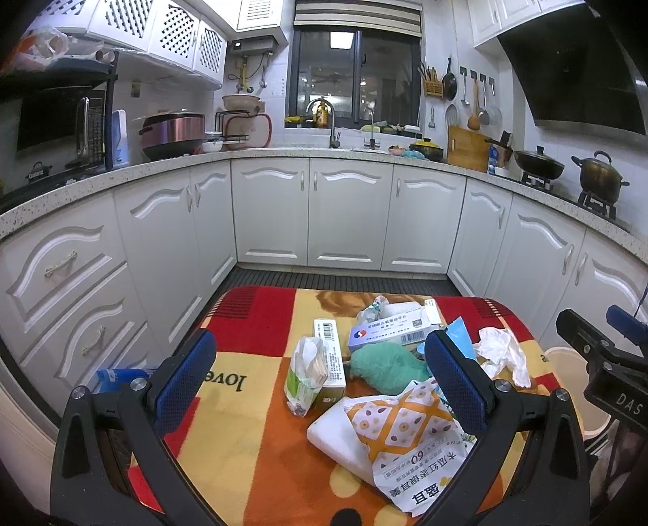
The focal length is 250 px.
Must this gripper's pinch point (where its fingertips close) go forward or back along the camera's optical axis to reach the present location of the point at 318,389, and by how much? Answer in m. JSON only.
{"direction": "forward", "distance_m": 0.081}

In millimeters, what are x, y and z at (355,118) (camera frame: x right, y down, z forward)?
(277, -1161, 1725)

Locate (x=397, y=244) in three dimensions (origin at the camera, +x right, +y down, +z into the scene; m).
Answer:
(0.462, -0.123, 1.454)

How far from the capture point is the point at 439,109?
1481mm

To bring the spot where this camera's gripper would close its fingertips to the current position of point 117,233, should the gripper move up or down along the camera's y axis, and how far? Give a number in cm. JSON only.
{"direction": "up", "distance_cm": 12.1}

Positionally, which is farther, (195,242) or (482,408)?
(195,242)

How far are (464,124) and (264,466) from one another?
1943mm

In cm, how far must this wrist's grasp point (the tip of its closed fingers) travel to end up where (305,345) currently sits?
11.4

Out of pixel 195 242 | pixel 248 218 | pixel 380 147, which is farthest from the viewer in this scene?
pixel 380 147

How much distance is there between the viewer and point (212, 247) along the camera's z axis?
46.20 inches

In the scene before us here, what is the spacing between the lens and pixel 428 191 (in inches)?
50.84

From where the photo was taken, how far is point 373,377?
252mm

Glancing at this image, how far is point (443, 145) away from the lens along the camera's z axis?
1545 millimetres

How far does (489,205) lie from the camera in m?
1.02

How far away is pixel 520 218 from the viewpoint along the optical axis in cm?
78.2

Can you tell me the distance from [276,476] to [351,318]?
267 millimetres

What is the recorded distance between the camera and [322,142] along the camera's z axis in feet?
5.49

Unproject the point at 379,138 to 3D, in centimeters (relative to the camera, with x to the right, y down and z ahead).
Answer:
(42.4, -91.7, 161.2)

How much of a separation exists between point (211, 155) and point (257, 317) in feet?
3.08

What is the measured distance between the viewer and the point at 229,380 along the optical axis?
268 millimetres

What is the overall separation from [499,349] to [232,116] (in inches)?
81.03

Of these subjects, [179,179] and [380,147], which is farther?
[380,147]

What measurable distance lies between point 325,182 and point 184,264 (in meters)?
0.83

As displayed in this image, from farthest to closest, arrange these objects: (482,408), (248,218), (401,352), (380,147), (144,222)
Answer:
(380,147), (248,218), (144,222), (401,352), (482,408)

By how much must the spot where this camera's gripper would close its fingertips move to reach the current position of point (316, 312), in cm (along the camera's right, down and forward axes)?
(-0.6, 4.4, 27.3)

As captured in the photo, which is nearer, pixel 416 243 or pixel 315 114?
pixel 416 243

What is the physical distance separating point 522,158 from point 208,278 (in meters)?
1.73
